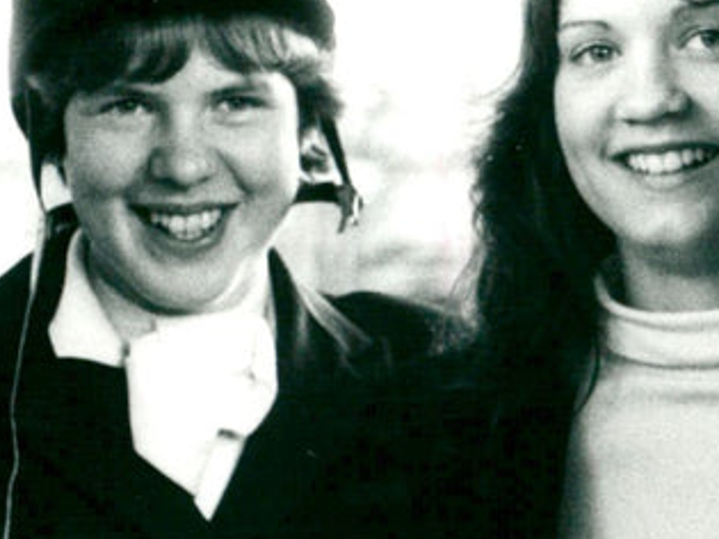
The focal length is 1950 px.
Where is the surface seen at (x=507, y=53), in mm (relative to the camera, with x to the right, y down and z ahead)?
(229, -332, 3046)

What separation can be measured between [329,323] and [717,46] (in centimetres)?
73

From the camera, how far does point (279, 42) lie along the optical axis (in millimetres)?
3007

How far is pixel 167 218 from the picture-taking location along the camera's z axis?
301 centimetres

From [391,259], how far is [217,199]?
284 millimetres

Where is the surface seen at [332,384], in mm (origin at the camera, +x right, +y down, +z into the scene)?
(-43, 180, 3032)

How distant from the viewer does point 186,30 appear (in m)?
2.99

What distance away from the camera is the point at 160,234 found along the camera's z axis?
3007 millimetres

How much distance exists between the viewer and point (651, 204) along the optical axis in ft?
10.0

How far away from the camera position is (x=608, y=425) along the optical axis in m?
3.06

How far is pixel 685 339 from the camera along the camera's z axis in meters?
3.07

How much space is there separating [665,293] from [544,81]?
384 millimetres

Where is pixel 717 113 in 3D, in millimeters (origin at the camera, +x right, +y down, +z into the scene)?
(552, -240, 3036)

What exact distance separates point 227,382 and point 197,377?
5 centimetres

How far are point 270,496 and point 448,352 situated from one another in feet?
1.18

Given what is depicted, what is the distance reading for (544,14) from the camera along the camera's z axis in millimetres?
3039

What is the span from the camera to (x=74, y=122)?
3014 millimetres

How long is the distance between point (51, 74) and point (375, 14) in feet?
1.66
